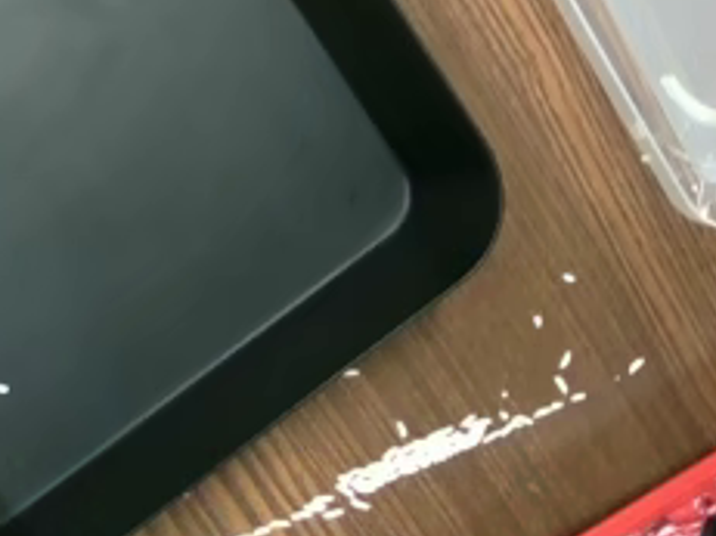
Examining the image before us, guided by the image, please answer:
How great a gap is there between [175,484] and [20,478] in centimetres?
4.8

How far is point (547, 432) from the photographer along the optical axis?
0.336 metres

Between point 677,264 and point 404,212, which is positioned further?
point 677,264

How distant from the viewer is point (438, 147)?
292 millimetres

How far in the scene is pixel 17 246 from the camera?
27.6 cm

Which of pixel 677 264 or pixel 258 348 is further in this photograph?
pixel 677 264

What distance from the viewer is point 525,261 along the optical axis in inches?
12.88

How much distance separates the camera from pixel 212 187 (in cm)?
29.2

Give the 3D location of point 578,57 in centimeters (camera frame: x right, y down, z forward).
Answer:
(6.7, -6.6, 32.5)

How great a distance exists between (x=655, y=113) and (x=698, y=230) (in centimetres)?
4.3

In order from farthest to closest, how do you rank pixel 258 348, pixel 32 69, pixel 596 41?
pixel 596 41
pixel 258 348
pixel 32 69

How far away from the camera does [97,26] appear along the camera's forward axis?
27.5cm

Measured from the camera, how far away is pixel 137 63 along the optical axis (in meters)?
0.280

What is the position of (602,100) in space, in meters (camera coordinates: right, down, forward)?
(0.075, -0.053, 0.329)

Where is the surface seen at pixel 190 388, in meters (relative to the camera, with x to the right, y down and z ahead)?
(-0.050, 0.036, 0.296)

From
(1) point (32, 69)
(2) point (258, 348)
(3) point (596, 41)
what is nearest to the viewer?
(1) point (32, 69)

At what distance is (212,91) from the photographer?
0.945 feet

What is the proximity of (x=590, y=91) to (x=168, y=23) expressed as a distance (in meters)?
0.135

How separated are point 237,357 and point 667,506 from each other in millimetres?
151

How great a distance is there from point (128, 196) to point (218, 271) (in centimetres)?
3.4

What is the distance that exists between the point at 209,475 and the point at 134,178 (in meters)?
0.092

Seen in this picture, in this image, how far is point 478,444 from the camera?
12.96 inches

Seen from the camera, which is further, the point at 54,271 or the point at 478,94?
the point at 478,94
